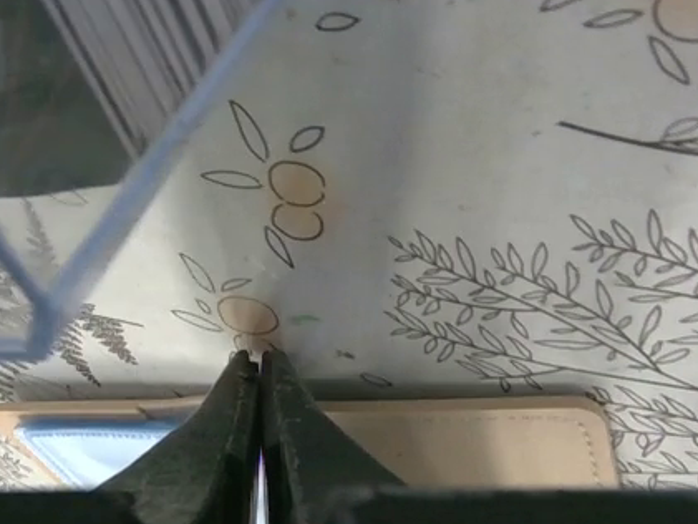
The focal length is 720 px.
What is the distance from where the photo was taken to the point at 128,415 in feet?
0.562

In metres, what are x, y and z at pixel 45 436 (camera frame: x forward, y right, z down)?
(0.181, -0.081, 0.046)

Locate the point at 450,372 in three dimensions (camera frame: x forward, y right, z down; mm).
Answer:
(135, 18, 20)

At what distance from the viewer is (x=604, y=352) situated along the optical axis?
12.2cm

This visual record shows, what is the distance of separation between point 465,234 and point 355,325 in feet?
0.102

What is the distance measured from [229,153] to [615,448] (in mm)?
88

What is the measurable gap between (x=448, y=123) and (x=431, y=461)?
0.075 metres

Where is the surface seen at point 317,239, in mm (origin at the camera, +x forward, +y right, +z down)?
(121, -6, -4)

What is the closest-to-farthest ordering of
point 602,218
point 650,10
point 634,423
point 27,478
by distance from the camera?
point 650,10 → point 602,218 → point 634,423 → point 27,478

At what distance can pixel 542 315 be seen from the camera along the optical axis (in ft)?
0.393

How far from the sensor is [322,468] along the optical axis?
86 millimetres

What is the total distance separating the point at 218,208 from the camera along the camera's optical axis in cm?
12.3

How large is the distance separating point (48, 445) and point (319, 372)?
0.290ft

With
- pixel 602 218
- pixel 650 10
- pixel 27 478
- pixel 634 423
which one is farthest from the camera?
pixel 27 478

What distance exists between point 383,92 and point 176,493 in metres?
0.059

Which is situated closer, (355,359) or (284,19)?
(284,19)

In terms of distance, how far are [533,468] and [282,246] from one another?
0.065 m

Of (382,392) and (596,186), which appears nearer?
(596,186)

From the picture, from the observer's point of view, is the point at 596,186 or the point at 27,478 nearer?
the point at 596,186

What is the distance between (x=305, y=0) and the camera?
9.3cm

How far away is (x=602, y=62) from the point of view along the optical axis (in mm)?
90

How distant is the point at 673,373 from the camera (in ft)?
0.397

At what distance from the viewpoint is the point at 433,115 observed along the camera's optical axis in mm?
100
